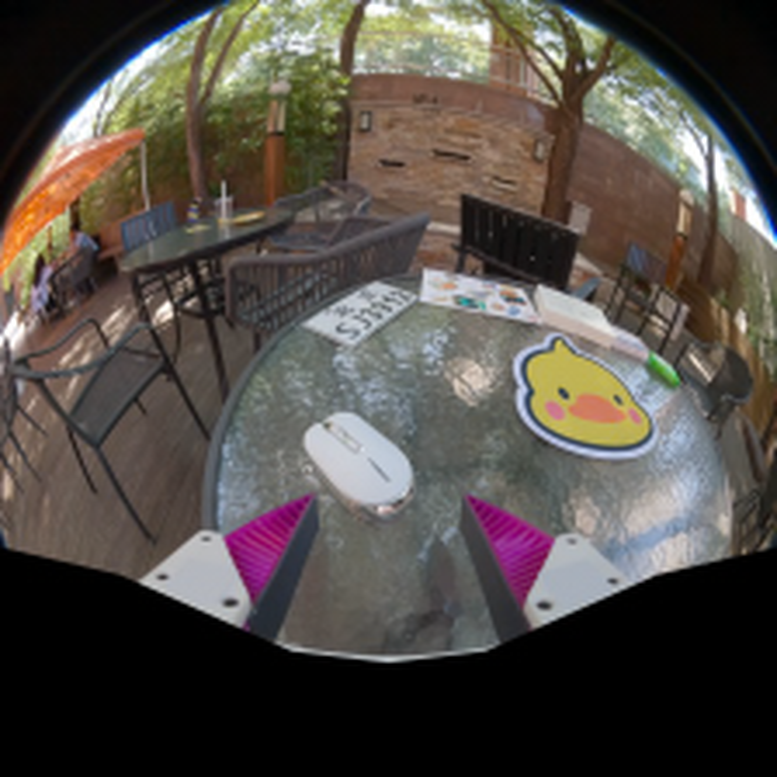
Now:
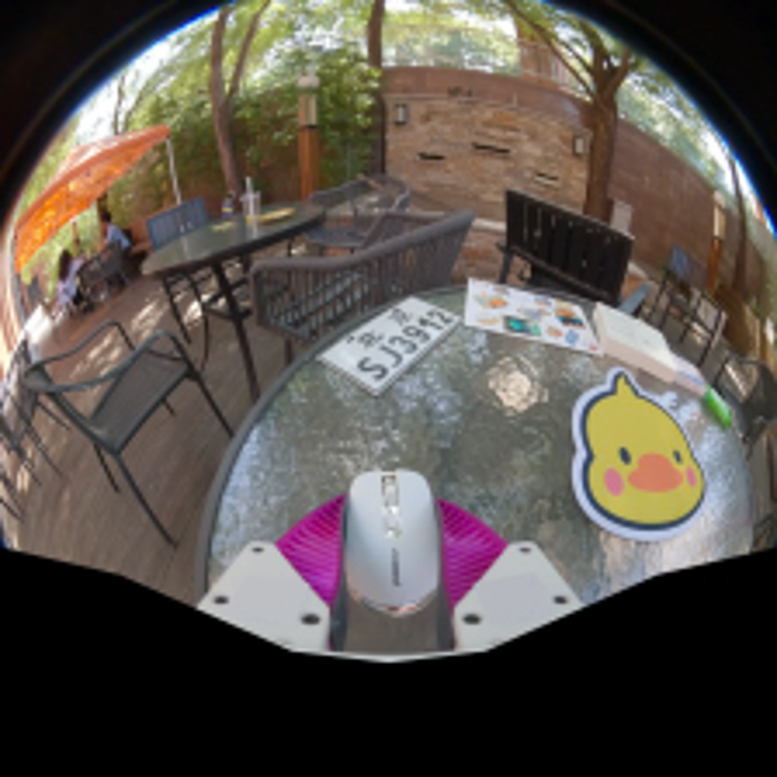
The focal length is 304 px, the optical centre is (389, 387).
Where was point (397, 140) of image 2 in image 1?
[359, 147]
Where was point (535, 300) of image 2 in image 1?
[483, 284]
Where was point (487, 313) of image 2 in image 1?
[439, 294]
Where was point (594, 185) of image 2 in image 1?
[553, 188]
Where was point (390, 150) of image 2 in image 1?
[352, 157]
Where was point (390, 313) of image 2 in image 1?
[358, 294]
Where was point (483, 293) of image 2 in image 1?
[436, 279]
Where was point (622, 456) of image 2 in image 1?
[561, 393]
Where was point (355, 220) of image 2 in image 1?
[317, 225]
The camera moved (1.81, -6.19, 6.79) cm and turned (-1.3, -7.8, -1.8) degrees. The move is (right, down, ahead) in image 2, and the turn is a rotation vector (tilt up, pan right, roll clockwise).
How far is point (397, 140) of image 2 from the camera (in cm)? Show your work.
Match in image 1: (359, 147)
Lens distortion: too large to triangulate
Depth ≈ 280.3 cm
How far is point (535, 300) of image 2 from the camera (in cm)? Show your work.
Match in image 1: (483, 284)
Lens distortion: too large to triangulate
Depth ≈ 44.6 cm
